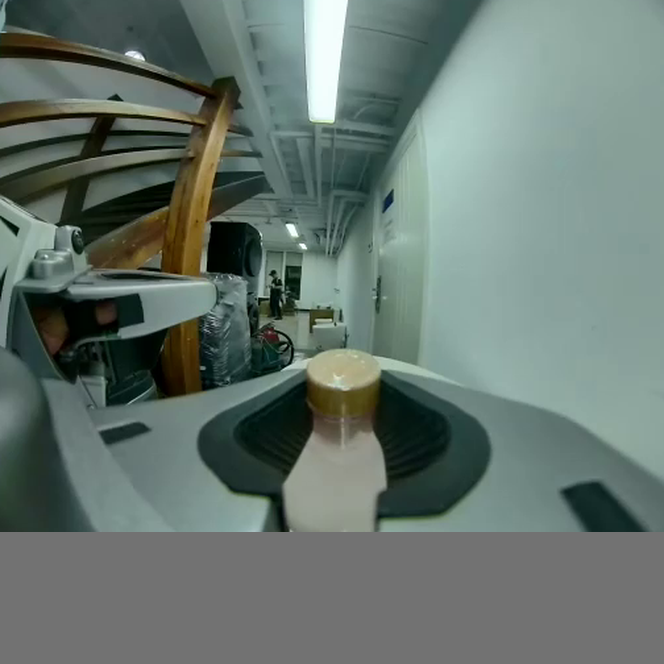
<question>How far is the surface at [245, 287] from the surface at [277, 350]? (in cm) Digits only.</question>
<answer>72.8</answer>
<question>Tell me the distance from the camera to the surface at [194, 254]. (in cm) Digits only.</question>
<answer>79.5</answer>
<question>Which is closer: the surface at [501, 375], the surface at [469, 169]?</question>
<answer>surface at [501, 375]</answer>
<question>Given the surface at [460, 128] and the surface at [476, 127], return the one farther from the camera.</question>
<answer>surface at [460, 128]</answer>
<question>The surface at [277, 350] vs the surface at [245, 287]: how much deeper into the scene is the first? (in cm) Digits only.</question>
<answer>31.1</answer>
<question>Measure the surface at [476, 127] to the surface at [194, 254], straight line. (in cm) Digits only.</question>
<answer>116.4</answer>
